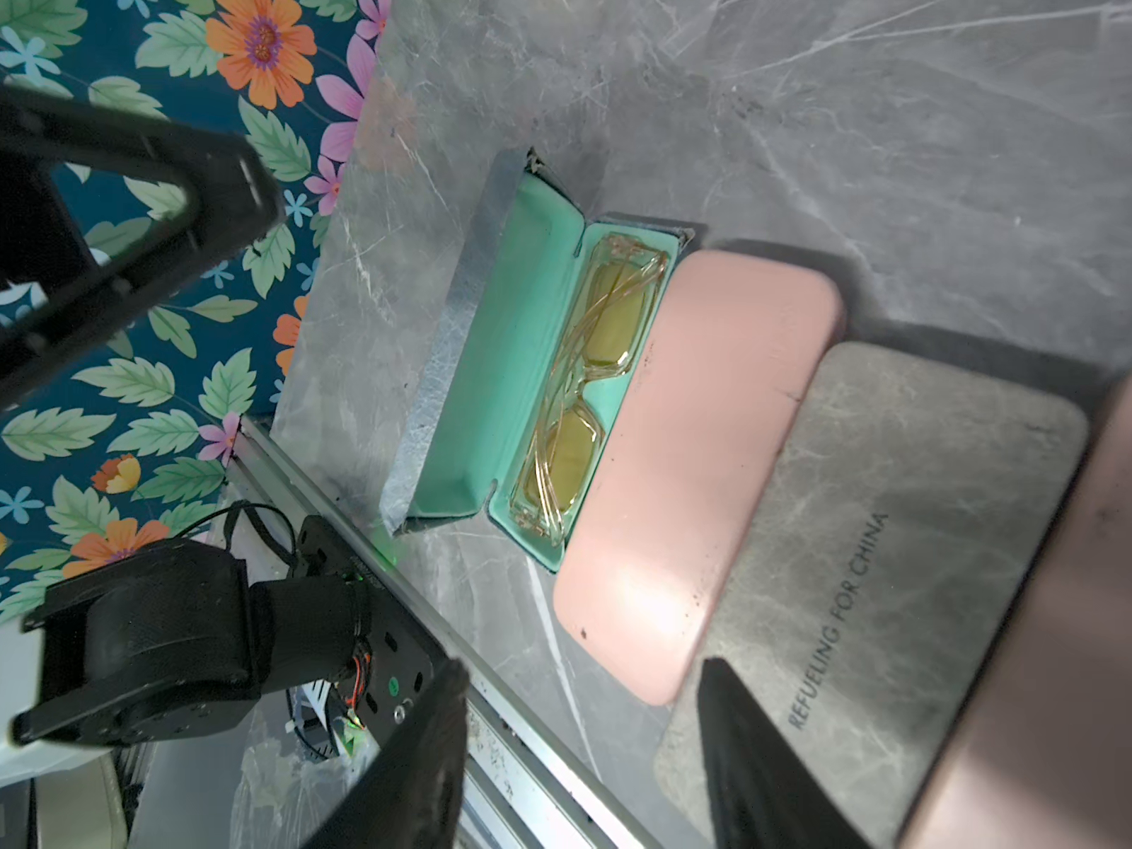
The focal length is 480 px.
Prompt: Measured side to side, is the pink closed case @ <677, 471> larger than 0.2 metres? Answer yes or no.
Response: no

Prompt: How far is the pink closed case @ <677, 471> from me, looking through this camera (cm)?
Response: 18.3 centimetres

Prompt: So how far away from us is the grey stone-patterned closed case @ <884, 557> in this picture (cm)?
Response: 13.9 centimetres

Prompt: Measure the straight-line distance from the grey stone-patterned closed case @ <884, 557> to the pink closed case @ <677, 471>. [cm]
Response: 6.9 centimetres

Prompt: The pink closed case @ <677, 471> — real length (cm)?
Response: 15.8 centimetres

